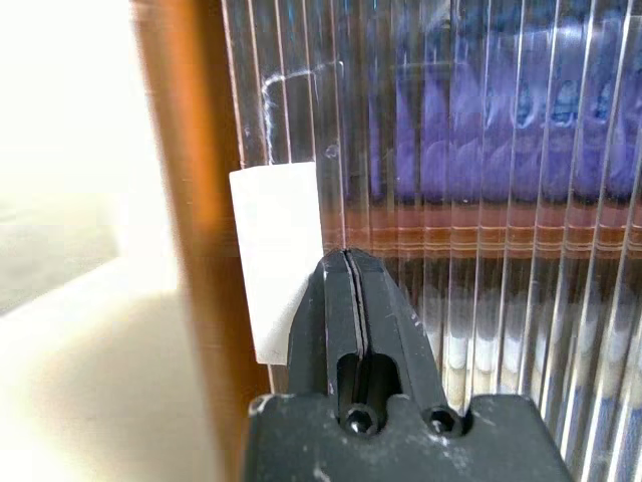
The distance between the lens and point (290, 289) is 10.1 cm.
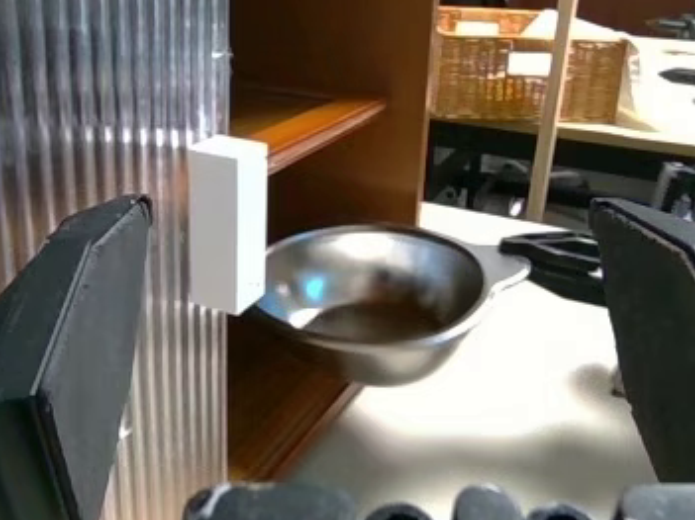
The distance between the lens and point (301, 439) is 41.2 cm.
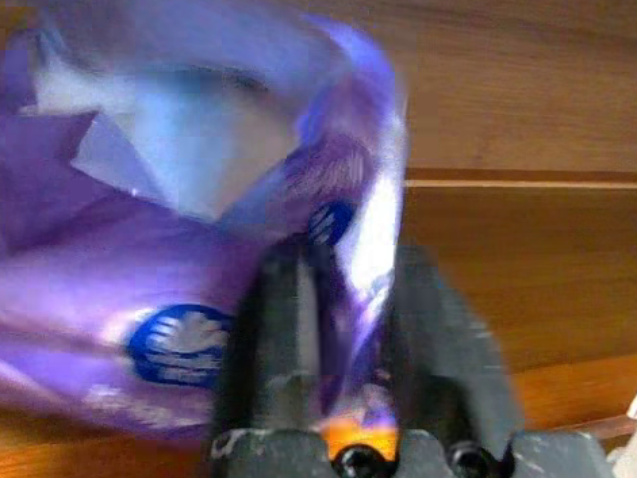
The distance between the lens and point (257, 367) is 7.2 cm.
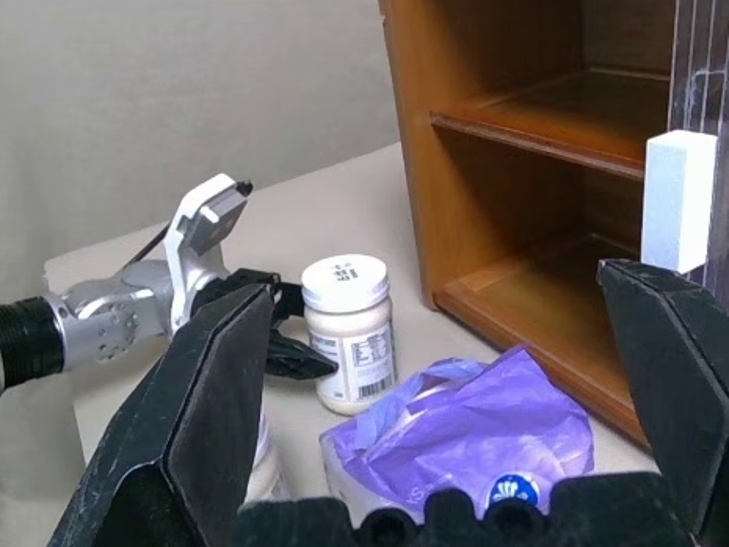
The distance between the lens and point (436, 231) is 49.8 cm.
